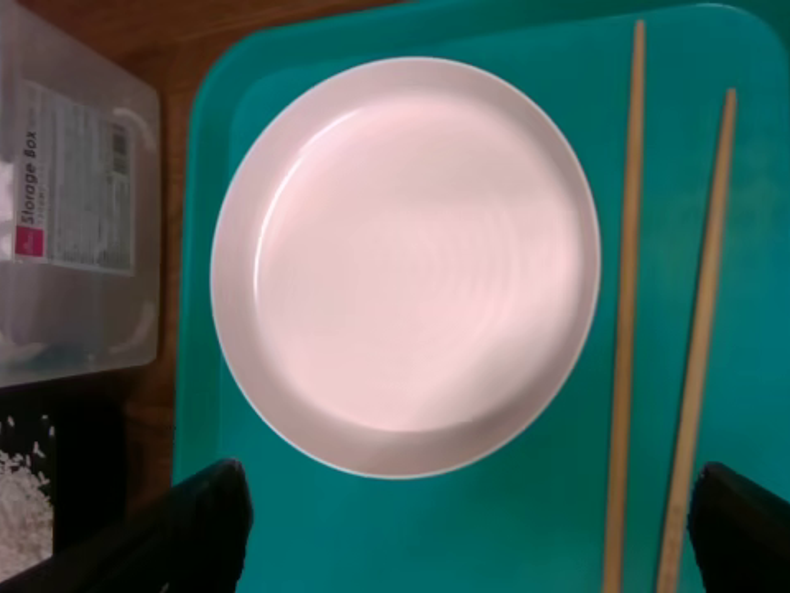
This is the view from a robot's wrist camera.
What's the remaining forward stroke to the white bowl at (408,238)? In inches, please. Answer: Around 6.8 inches
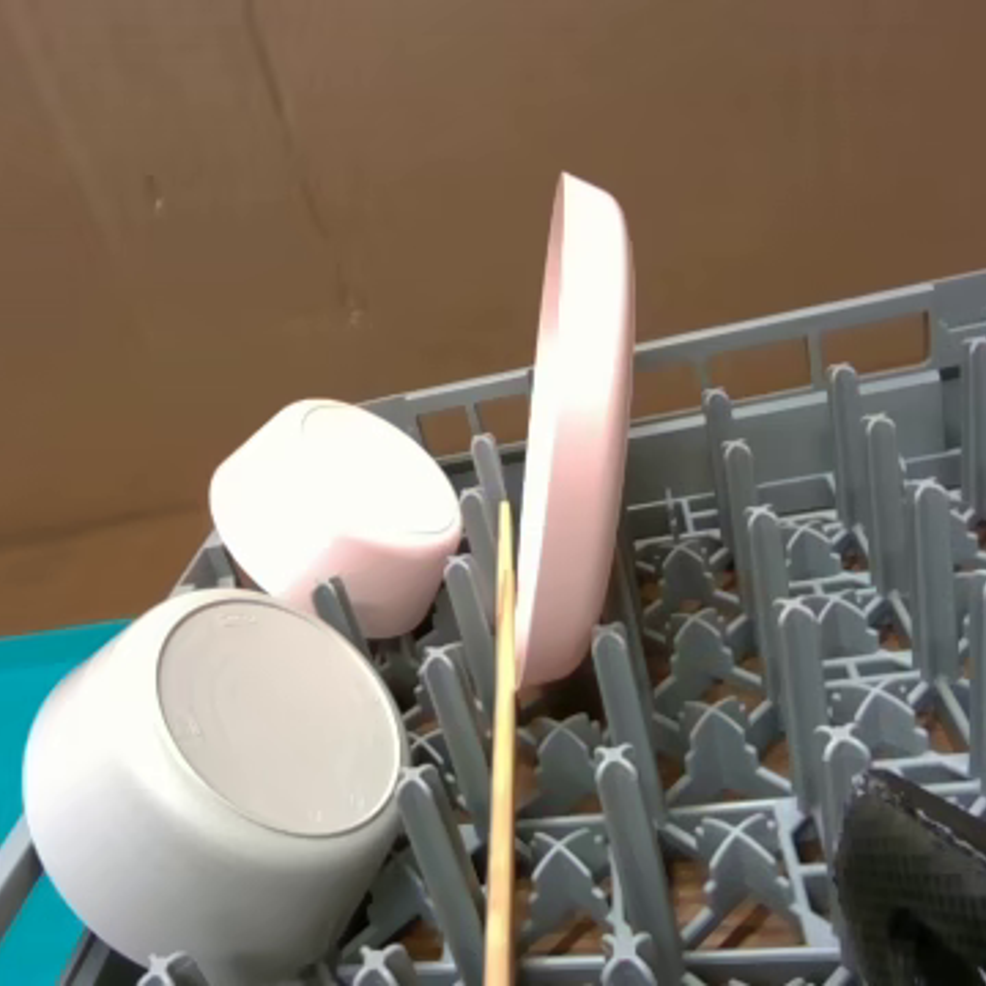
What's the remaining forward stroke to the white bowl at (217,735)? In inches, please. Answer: Around 4.7 inches
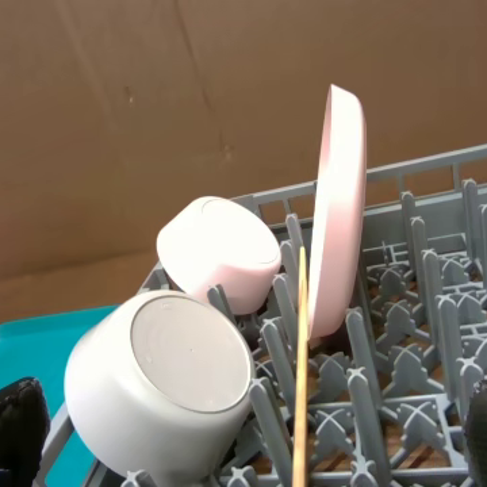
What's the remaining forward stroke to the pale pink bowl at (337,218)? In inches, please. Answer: Around 5.9 inches
